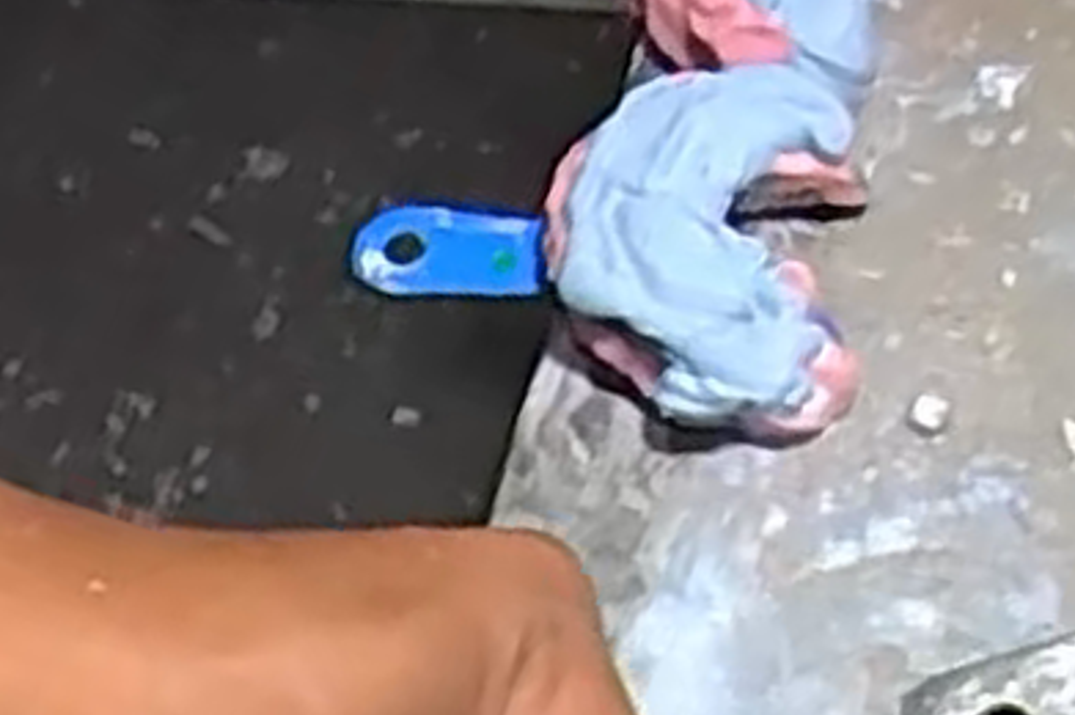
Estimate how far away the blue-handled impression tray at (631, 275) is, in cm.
41.3
